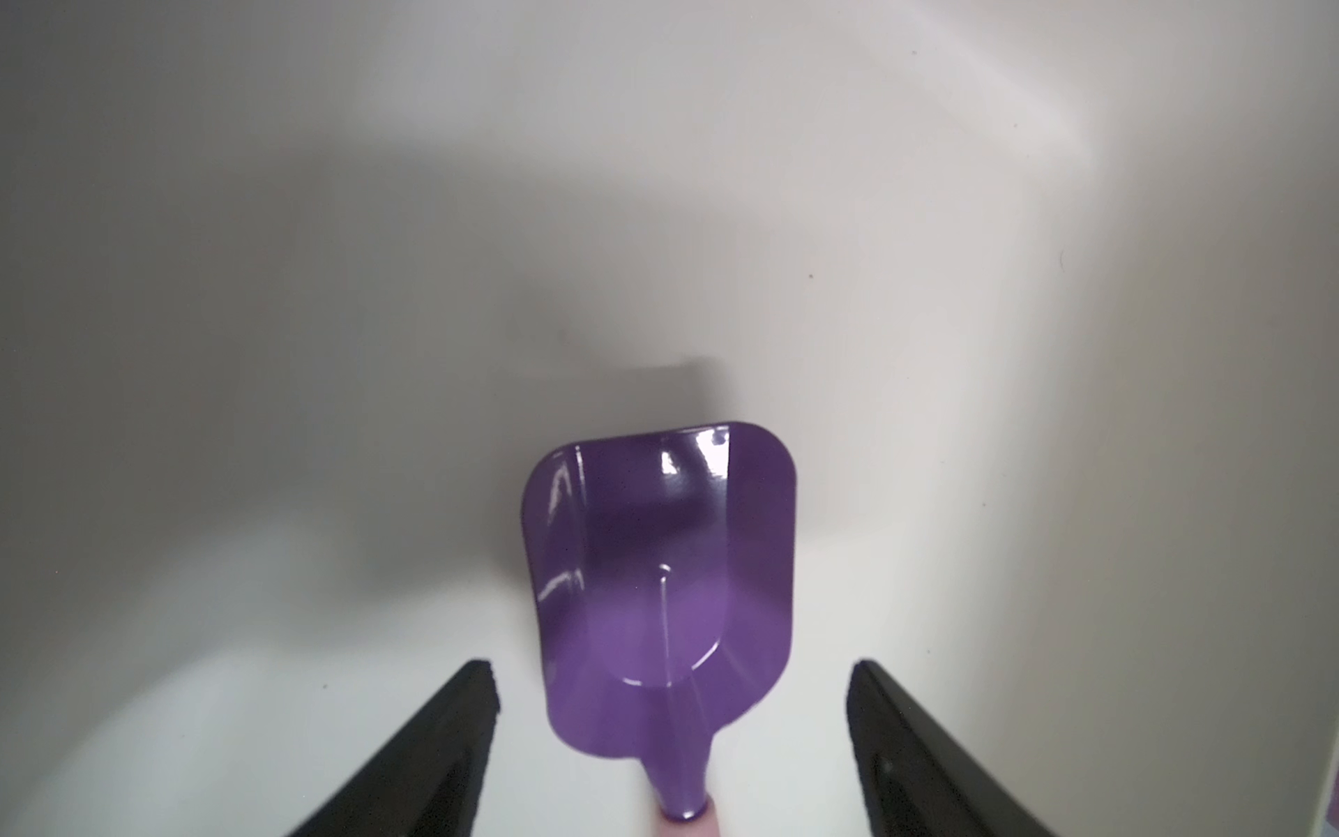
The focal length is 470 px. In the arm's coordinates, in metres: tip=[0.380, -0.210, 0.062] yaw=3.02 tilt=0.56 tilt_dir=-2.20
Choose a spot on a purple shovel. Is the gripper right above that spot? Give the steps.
Purple shovel: at (657, 518)
Going straight down, the gripper lands at: (632, 616)
Gap right in the image ≈ 0.006 m
Gap up in the image ≈ 0.025 m
Image right, in the arm's axes = (cos(yaw), sin(yaw)) = (cos(3.02), sin(3.02)) = (-0.993, 0.121)
Image up, in the arm's axes = (-sin(yaw), cos(yaw)) = (-0.121, -0.993)
Move = gap right · image right + gap up · image up = 0.006 · (-0.993, 0.121) + 0.025 · (-0.121, -0.993) = (-0.009, -0.024) m
Target = tip + move = (0.380, -0.210) + (-0.009, -0.024) = (0.371, -0.234) m
Length of the move = √((-0.009)² + (-0.024)²) = 0.026 m
Lined up (within 0.02 m)? 0.026 ≥ 0.02, so no
